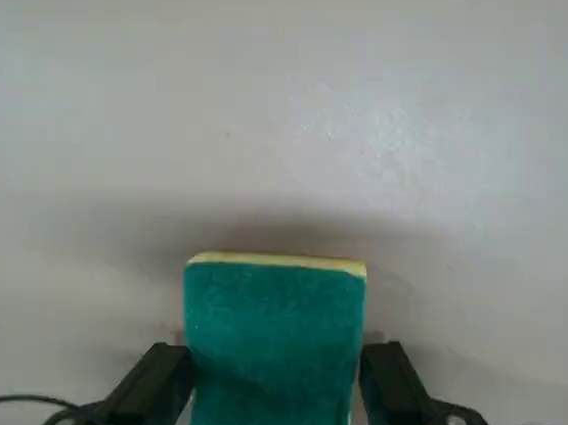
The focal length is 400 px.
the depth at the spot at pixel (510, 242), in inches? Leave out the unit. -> 6.1
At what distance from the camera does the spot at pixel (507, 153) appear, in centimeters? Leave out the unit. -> 15.4
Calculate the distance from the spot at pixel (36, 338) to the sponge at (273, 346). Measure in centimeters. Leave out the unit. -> 11.6
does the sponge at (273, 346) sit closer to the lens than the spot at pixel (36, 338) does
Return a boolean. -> True
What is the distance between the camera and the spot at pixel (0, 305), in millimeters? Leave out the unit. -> 182
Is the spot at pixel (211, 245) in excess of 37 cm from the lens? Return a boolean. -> False
